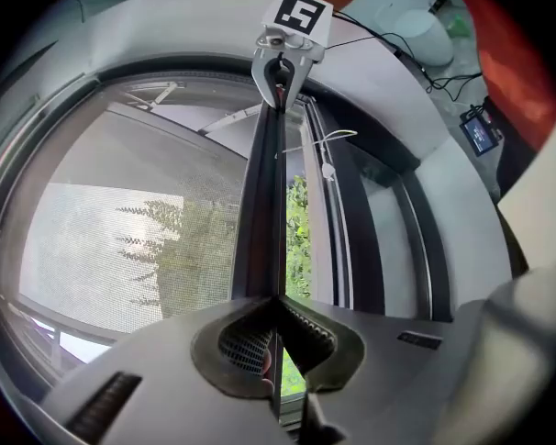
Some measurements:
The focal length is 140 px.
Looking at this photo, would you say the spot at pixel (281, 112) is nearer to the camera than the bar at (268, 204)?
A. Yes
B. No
B
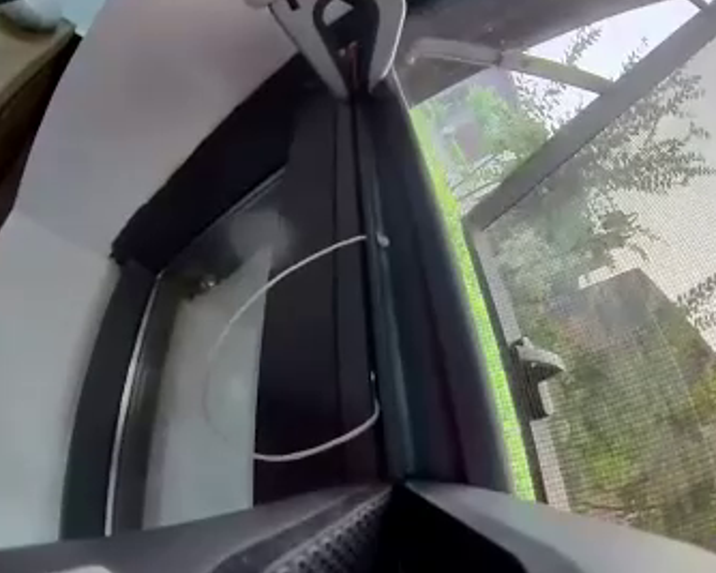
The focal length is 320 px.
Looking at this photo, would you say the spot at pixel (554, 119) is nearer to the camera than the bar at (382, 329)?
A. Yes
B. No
B
